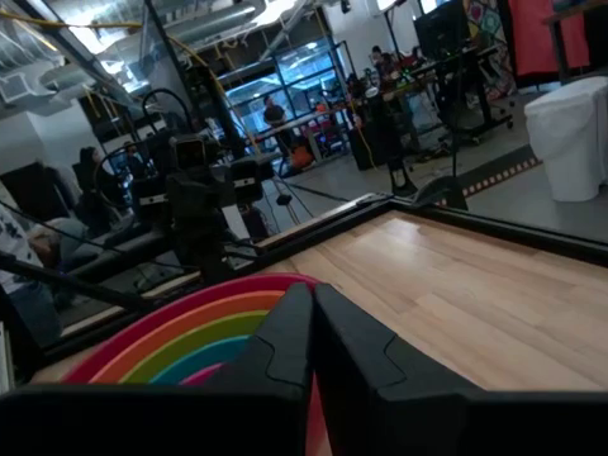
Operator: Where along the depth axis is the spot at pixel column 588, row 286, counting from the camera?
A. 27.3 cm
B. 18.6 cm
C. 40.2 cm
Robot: C
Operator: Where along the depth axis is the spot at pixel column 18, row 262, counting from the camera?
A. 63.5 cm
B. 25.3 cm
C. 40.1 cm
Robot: A
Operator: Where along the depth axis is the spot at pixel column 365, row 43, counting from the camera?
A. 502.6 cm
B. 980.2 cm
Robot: A
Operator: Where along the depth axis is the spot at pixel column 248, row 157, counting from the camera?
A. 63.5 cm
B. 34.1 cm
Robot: A
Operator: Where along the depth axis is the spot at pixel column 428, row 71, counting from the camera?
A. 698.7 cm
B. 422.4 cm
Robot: B
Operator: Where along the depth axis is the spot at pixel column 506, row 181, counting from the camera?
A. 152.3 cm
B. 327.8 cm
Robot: B
